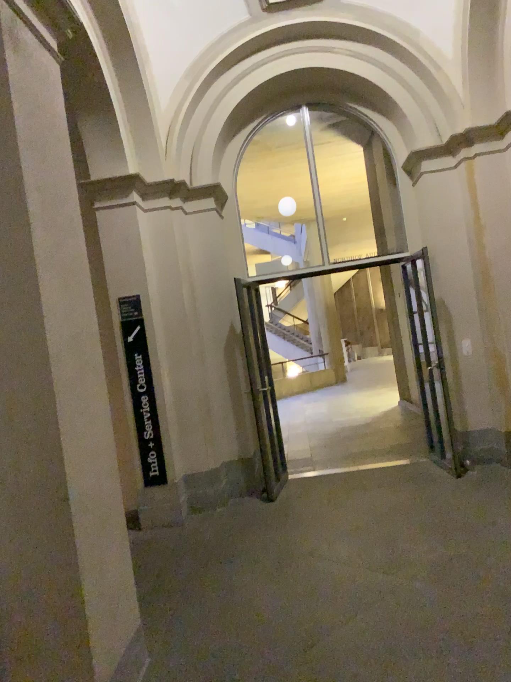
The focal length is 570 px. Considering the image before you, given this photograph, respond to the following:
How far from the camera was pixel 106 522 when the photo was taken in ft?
7.40

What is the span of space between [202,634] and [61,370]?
174 cm

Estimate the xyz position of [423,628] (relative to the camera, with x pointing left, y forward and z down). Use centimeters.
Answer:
(-81, 272, 142)

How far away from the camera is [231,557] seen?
13.1 feet

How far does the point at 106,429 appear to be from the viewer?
2498mm

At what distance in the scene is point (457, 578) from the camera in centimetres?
321

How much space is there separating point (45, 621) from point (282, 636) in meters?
1.30

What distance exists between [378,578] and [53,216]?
2.67 meters

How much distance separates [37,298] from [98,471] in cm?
75

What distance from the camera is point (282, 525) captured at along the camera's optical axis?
4.55m

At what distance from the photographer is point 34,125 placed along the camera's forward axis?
2229mm

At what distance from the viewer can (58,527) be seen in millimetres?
2006

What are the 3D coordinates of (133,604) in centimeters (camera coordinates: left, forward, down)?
(53, 246, 118)

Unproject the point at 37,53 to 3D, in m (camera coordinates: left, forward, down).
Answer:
(0.90, 2.34, -1.16)

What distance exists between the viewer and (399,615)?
2873 millimetres

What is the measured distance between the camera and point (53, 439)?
200 centimetres
